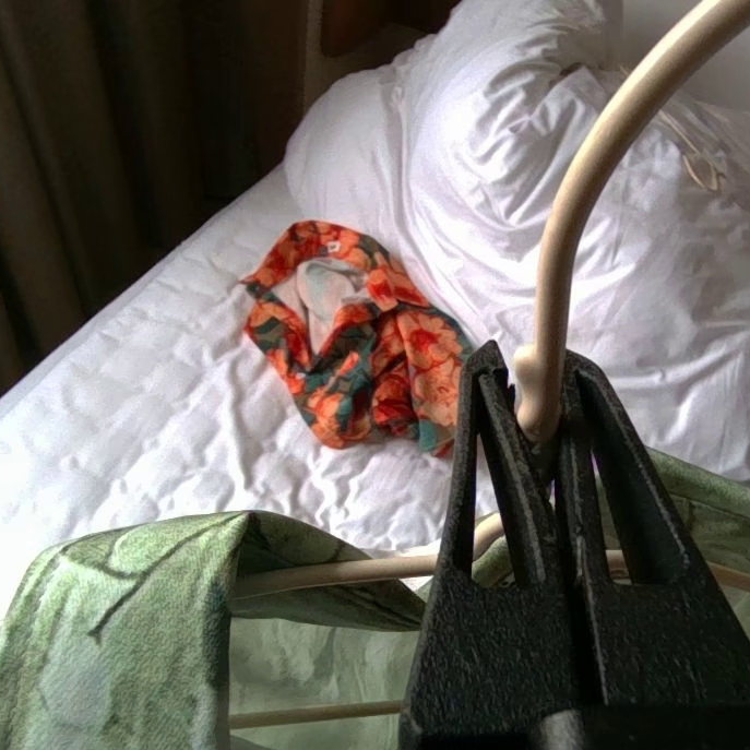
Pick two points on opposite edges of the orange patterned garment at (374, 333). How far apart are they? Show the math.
Actual size ≈ 22.4 cm
Endpoints: (297, 405), (419, 293)
Size in pixels = √((419 - 297)² + (405 - 293)²) = 166 px
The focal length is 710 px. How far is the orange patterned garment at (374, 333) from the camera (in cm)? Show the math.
Distance from the camera = focal length · actual size / size in pixels = 710 · 22.4 / 166 = 95.8 cm
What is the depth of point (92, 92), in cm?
151.5
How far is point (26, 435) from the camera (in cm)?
84.4
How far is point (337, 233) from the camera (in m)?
1.040
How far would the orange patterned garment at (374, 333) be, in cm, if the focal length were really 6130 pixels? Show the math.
Distance from the camera = focal length · actual size / size in pixels = 6130 · 22.4 / 166 = 827.2 cm
